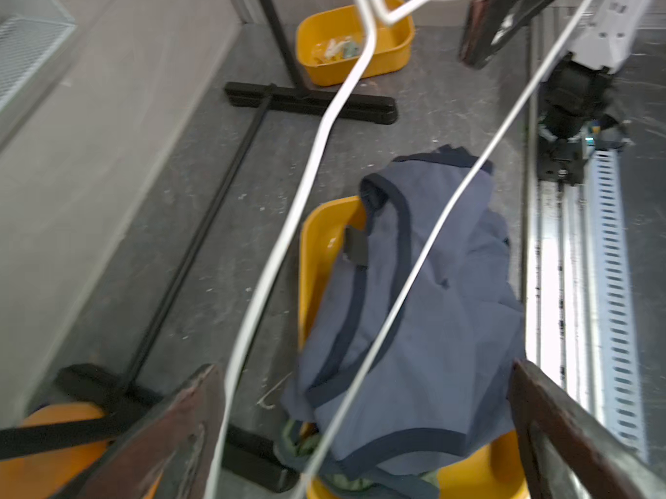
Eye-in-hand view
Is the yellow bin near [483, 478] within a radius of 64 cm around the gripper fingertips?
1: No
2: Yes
2
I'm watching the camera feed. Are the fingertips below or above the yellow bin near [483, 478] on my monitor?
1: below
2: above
2
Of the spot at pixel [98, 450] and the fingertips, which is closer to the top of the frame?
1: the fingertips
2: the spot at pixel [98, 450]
1
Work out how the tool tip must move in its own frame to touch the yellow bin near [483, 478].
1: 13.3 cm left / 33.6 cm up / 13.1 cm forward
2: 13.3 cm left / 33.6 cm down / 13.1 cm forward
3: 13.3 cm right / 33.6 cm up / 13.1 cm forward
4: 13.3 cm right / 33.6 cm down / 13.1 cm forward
4
